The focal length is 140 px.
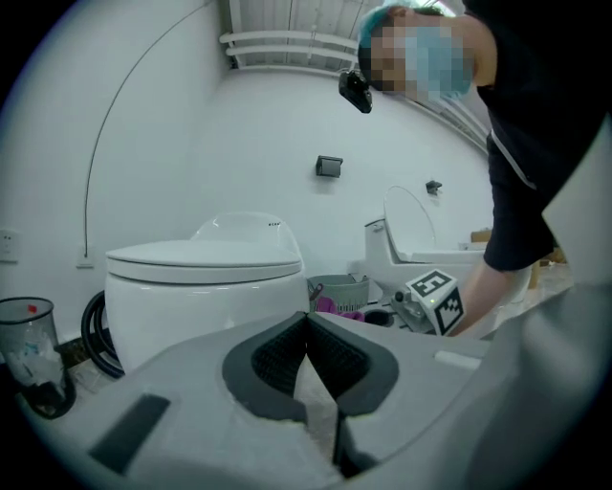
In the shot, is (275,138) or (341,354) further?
(275,138)

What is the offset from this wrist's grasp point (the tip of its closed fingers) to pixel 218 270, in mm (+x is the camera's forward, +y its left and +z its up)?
(3, 85, 29)

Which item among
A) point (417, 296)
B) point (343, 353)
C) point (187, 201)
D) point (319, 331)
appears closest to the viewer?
point (343, 353)

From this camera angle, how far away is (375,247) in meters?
0.693

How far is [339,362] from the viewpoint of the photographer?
0.205 feet

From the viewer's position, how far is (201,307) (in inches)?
4.04

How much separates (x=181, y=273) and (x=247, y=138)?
4.094 feet

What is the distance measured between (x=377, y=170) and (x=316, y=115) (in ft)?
2.397

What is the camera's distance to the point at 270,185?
933 millimetres

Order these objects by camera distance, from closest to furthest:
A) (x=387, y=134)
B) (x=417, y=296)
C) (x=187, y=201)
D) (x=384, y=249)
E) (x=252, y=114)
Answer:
1. (x=417, y=296)
2. (x=384, y=249)
3. (x=187, y=201)
4. (x=252, y=114)
5. (x=387, y=134)

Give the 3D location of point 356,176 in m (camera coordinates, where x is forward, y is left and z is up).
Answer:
(1.020, -0.380, 0.507)

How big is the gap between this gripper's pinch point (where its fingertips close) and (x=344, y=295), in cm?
55.3

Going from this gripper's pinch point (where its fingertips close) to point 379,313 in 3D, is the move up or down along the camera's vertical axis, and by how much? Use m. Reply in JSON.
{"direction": "down", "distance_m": 0.063}

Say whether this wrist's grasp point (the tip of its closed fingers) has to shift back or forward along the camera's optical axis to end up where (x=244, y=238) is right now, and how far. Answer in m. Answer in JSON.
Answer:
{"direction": "forward", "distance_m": 0.432}

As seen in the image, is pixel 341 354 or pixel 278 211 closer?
pixel 341 354

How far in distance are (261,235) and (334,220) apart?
56.3 centimetres

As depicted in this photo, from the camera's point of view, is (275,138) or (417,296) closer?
(417,296)

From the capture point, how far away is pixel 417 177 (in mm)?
1116

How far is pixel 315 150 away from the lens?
995 millimetres

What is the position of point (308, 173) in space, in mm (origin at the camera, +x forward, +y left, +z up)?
(973, -12, 492)

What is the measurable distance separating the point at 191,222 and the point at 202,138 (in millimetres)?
741

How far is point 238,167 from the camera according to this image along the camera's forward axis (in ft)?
3.000

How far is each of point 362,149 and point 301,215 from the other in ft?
2.627

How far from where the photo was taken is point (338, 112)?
106.4 centimetres

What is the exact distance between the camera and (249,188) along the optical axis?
2.996 ft

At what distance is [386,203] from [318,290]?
1.807ft

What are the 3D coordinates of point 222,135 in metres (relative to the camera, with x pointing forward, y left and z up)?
(0.916, 0.688, 0.874)
